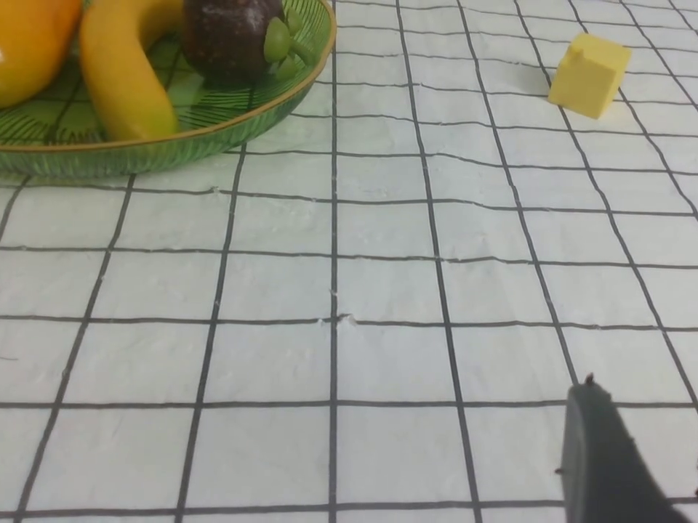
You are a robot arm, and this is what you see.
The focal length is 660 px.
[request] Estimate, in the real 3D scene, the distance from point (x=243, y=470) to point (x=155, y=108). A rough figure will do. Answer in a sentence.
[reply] I get 19 centimetres.
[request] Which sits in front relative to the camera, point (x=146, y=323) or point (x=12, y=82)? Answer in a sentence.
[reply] Point (x=146, y=323) is in front.
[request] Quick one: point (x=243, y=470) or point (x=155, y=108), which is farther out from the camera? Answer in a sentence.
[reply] Point (x=155, y=108) is farther.
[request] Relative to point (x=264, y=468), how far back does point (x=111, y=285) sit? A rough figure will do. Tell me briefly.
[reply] Close to 6 centimetres.
